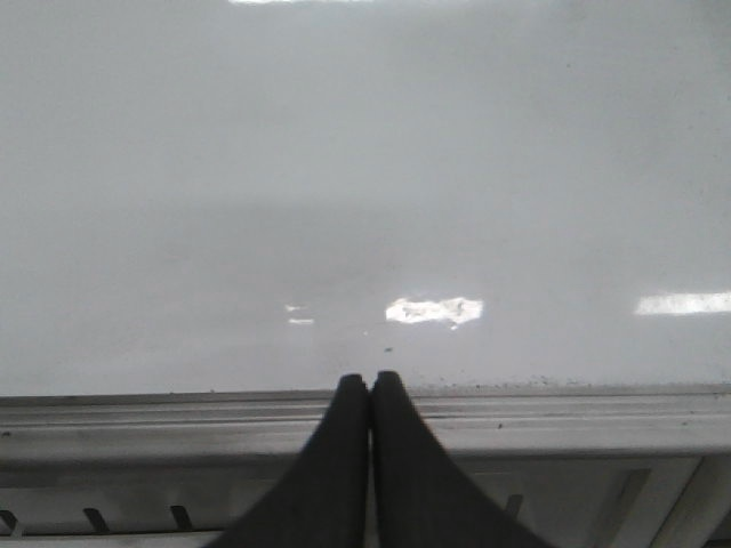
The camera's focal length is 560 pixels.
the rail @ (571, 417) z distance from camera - 16.7 cm
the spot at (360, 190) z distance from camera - 17.2 cm
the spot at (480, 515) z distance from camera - 6.6 cm
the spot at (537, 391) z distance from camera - 16.9 cm
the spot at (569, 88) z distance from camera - 17.5 cm
